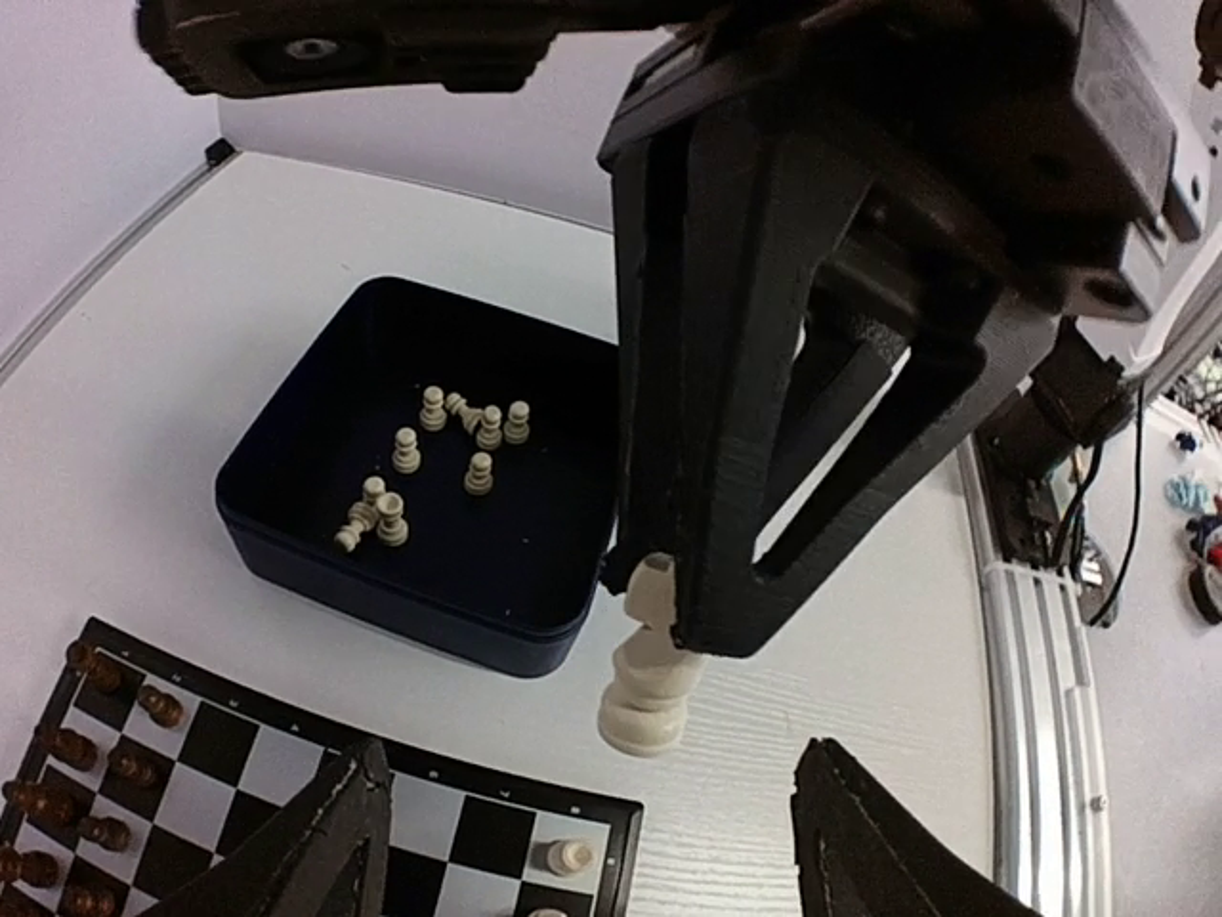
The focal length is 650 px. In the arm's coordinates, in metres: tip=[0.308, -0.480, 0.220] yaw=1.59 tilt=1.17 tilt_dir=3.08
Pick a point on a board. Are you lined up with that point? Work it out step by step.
Board: pixel (472, 830)
Spot straight below the gripper: (504, 867)
Gap right in the picture ≈ -0.014 m
Gap up in the picture ≈ 0.015 m
Picture right, in the arm's axes = (cos(yaw), sin(yaw)) = (cos(1.59), sin(1.59)) = (-0.019, 1.000)
Picture up, in the arm's axes = (-sin(yaw), cos(yaw)) = (-1.000, -0.019)
Move = gap right · picture right + gap up · picture up = -0.014 · (-0.019, 1.000) + 0.015 · (-1.000, -0.019) = (-0.015, -0.014) m
Target = tip + move = (0.308, -0.480) + (-0.015, -0.014) = (0.293, -0.494) m
Length of the move = √((-0.015)² + (-0.014)²) = 0.021 m
Lined up (within 0.02 m)? 0.021 ≥ 0.02, so no
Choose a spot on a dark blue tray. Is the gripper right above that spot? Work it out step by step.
Dark blue tray: pixel (489, 583)
Spot straight below the gripper: (504, 867)
Gap right in the picture ≈ -0.015 m
Gap up in the picture ≈ 0.142 m
Picture right, in the arm's axes = (cos(yaw), sin(yaw)) = (cos(1.59), sin(1.59)) = (-0.019, 1.000)
Picture up, in the arm's axes = (-sin(yaw), cos(yaw)) = (-1.000, -0.019)
Move = gap right · picture right + gap up · picture up = -0.015 · (-0.019, 1.000) + 0.142 · (-1.000, -0.019) = (-0.142, -0.018) m
Target = tip + move = (0.308, -0.480) + (-0.142, -0.018) = (0.166, -0.498) m
Length of the move = √((-0.142)² + (-0.018)²) = 0.143 m
Lined up (within 0.02 m)? 0.143 ≥ 0.02, so no
